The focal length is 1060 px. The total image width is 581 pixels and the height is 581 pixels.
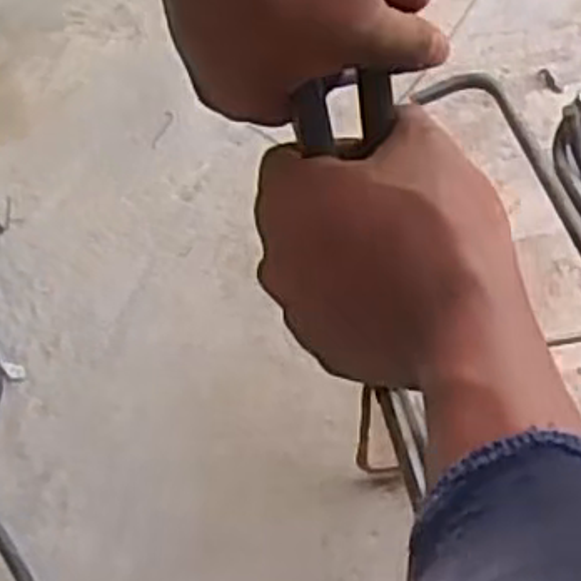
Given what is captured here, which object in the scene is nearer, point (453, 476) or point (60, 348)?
point (453, 476)

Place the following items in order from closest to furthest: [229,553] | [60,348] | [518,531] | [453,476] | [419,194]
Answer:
[518,531], [453,476], [419,194], [229,553], [60,348]

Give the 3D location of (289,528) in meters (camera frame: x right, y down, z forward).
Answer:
(0.000, 0.110, 0.512)

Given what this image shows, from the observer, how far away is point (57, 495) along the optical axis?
1.704 ft

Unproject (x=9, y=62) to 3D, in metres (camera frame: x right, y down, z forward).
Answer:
(-0.199, -0.162, 0.748)

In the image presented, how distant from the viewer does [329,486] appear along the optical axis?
1.735 feet

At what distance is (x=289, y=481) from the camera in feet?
1.743

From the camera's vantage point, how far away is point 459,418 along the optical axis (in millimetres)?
312

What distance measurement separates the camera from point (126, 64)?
2.449 ft

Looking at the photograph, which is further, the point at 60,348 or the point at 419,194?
the point at 60,348

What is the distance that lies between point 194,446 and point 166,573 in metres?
0.070

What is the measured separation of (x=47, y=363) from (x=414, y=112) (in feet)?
0.827

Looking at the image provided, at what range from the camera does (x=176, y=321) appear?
23.34 inches

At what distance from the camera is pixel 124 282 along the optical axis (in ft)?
2.004

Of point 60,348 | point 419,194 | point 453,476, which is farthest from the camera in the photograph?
point 60,348

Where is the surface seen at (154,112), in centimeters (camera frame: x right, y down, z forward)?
(-9.1, -11.9, 70.8)

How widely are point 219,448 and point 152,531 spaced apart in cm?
5.6

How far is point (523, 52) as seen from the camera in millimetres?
772

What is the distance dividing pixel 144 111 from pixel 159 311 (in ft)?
0.575

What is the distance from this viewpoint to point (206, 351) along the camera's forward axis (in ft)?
1.902

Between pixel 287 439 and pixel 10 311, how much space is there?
17.2 centimetres

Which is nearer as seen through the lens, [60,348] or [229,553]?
[229,553]

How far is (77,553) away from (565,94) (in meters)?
0.453
